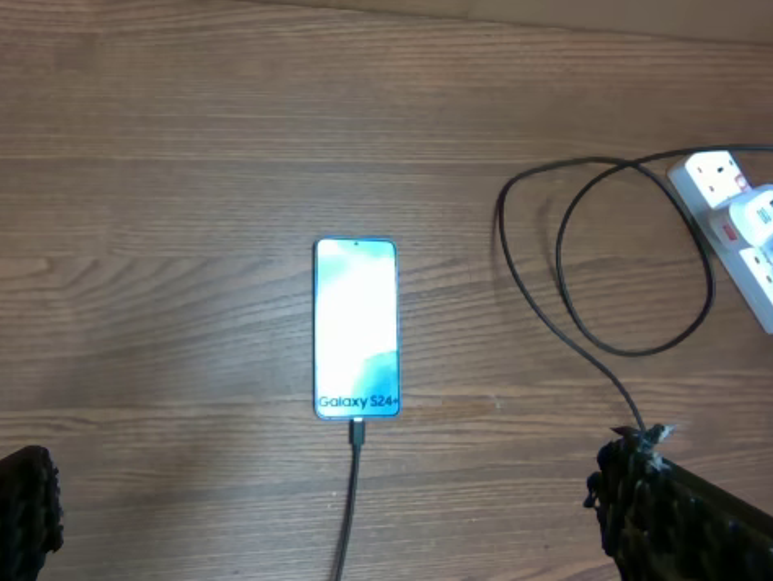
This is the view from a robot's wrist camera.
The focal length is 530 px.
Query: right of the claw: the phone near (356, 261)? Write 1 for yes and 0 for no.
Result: 1
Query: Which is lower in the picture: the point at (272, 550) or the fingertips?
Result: the point at (272, 550)
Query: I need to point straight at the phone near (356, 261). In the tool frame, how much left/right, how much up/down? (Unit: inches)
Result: 2 right; 5 down
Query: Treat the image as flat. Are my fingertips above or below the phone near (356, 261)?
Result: below
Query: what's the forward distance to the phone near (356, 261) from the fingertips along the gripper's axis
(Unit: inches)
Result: 15
